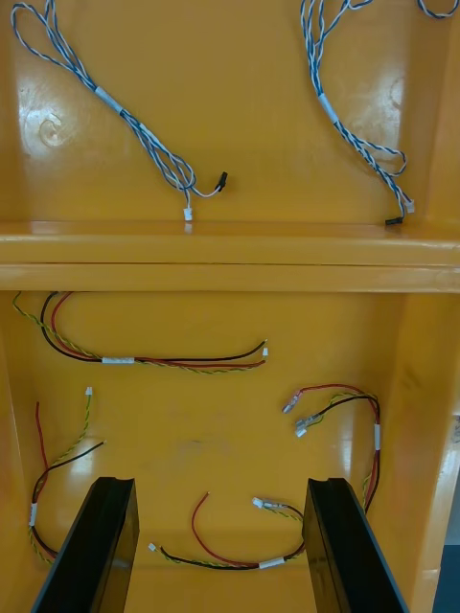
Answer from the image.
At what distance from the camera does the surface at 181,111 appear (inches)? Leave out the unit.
9.5

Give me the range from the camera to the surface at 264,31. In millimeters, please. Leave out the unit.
231

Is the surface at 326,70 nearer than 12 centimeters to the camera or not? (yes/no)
no

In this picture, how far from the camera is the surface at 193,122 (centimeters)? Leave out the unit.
24.4

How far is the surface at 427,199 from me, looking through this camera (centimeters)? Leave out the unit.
25.9

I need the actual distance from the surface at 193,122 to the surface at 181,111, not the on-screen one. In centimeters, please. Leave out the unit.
1.0

